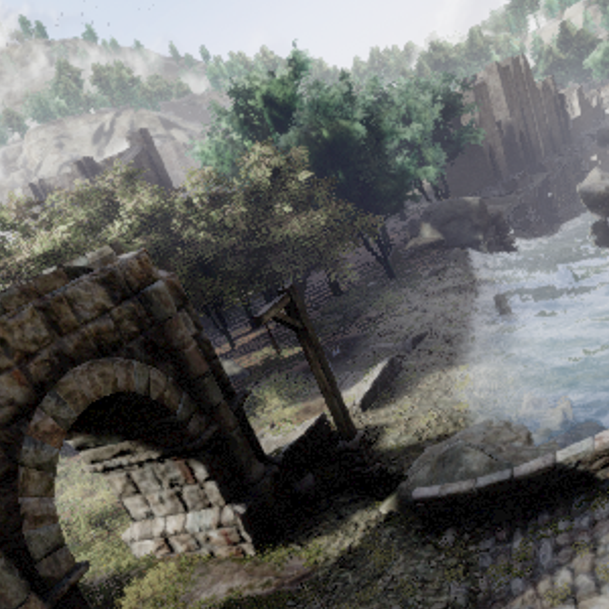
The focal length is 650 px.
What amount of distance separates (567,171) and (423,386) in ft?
213

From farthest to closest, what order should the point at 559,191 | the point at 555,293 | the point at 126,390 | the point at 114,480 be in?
the point at 559,191 → the point at 555,293 → the point at 114,480 → the point at 126,390

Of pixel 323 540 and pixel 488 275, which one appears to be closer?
pixel 323 540

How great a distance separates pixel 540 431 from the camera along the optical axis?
16.5 meters

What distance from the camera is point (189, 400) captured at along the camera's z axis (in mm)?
12568

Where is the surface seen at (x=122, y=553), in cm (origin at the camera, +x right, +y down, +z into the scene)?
(-407, 561, 1431)

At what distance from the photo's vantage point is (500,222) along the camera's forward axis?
155ft

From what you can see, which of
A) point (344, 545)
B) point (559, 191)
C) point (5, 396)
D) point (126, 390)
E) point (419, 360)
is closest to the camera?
point (5, 396)

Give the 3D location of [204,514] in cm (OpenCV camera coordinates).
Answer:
(-204, 431, 1298)

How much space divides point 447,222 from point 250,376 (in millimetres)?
26488

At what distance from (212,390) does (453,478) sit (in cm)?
505

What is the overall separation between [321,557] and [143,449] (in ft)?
13.5

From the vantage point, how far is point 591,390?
61.0 ft

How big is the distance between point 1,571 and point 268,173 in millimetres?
19337

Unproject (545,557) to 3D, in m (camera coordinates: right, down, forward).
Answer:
(3.71, 3.86, 9.16)

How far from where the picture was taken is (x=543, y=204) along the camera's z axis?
59719mm

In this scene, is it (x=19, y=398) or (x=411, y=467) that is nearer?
(x=19, y=398)

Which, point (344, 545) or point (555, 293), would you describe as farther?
point (555, 293)

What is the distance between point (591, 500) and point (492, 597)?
2.37 metres

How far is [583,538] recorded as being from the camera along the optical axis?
9.04 metres

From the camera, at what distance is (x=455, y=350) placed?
78.0ft

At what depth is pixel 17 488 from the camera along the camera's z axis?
9050 millimetres

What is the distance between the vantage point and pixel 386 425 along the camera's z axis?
17.9 meters
